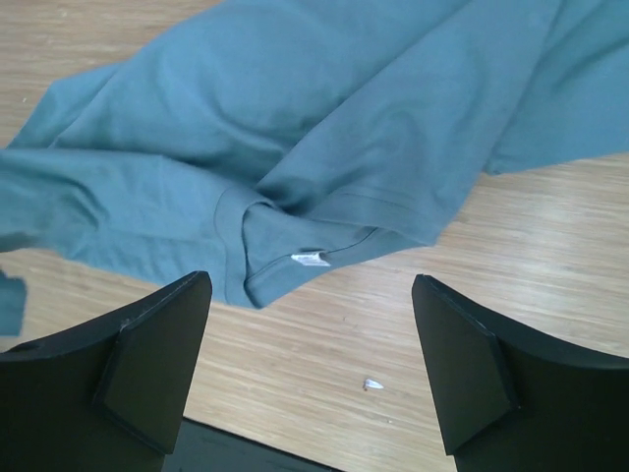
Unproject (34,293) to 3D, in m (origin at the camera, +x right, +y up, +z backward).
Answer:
(-0.314, -0.065, -0.425)

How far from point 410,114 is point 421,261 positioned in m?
0.11

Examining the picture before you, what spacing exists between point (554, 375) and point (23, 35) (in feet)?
1.62

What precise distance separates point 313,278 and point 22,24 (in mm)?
371

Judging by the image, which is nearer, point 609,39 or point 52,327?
point 609,39

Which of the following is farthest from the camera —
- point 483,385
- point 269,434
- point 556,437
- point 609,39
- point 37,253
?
point 37,253

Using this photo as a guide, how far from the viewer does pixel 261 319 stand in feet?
1.14

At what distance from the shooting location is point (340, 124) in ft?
0.86

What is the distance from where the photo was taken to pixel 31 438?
0.06 m

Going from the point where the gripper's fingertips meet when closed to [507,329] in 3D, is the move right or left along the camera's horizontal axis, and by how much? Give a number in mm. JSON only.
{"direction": "right", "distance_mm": 47}

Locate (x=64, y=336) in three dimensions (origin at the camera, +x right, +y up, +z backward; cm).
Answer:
(-5.5, -2.2, -8.3)

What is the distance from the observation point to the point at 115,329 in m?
0.09

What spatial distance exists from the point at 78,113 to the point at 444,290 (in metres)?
0.36

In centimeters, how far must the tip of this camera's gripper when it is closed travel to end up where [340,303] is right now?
17.8

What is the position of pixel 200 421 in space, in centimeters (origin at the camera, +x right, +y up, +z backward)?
(-11.8, -18.9, -38.9)

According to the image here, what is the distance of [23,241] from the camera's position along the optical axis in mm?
350

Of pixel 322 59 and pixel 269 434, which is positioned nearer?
pixel 322 59

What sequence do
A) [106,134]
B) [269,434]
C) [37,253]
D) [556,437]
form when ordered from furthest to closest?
[37,253], [269,434], [106,134], [556,437]

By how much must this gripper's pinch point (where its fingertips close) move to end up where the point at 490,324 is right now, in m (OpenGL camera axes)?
(0.046, -0.004, 0.056)

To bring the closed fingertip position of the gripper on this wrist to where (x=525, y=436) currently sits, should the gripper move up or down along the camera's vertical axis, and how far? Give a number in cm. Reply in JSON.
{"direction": "down", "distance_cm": 2.0}

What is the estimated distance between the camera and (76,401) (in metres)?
0.07

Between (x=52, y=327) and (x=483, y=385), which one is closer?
(x=483, y=385)

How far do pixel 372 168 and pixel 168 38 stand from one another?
0.19m

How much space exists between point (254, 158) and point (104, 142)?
0.14m

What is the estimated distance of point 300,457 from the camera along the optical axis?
1.186ft

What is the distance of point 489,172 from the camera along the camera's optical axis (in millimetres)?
269

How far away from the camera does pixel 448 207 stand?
0.842 ft
